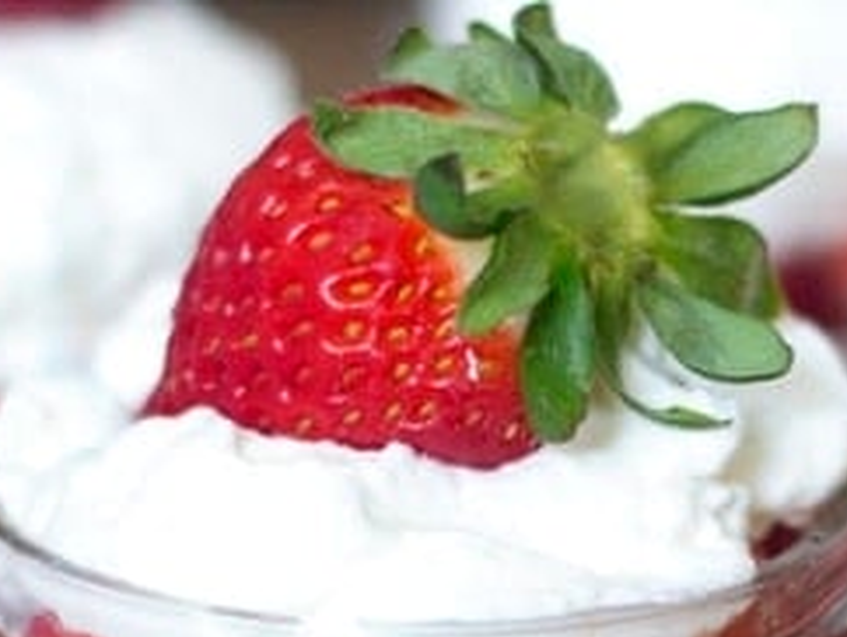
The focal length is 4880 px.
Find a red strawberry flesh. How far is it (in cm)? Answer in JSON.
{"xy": [337, 320], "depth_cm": 38.0}
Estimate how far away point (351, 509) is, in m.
0.375
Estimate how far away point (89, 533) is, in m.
0.385
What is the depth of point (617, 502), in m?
0.381
